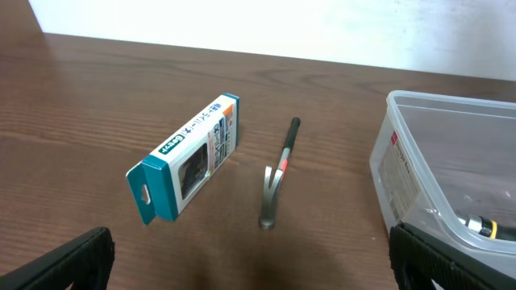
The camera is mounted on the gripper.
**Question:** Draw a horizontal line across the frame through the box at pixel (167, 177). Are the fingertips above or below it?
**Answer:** Below.

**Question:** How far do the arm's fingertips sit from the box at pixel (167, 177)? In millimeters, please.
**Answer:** 150 mm.

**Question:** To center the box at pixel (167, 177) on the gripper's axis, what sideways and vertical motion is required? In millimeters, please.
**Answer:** 79 mm to the left, 51 mm down.

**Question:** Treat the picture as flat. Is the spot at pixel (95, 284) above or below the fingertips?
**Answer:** Below.

